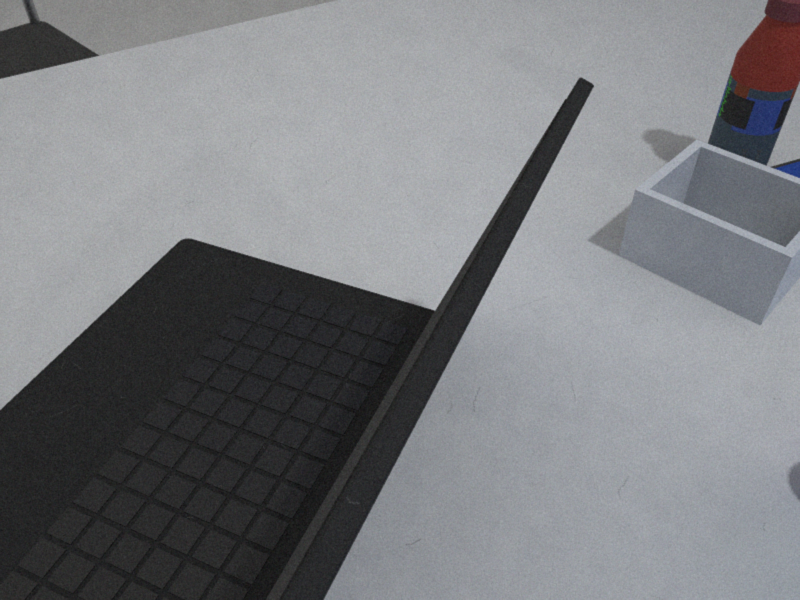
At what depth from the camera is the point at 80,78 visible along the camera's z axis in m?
0.763

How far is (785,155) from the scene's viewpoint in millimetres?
633

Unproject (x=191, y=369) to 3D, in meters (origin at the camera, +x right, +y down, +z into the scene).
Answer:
(-0.129, 0.043, 0.442)

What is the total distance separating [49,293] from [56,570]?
0.231 metres

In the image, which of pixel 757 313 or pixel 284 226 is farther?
pixel 284 226

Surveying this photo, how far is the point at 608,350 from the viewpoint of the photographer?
0.466 metres

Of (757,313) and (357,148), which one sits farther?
(357,148)

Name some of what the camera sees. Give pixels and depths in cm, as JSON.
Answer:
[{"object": "laptop", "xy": [229, 422], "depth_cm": 41.2}]

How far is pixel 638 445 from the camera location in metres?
0.412

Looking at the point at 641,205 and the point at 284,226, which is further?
the point at 284,226

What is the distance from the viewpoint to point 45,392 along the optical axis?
43.2cm

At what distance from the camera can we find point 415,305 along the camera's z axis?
0.483 m

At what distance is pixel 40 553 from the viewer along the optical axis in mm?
355

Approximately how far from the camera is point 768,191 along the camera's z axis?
20.29 inches

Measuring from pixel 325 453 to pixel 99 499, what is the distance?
0.120 metres

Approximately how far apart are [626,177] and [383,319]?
0.897 ft

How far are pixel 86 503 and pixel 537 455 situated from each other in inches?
9.68

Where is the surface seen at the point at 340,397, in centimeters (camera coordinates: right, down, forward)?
(-3.5, 5.8, 42.4)
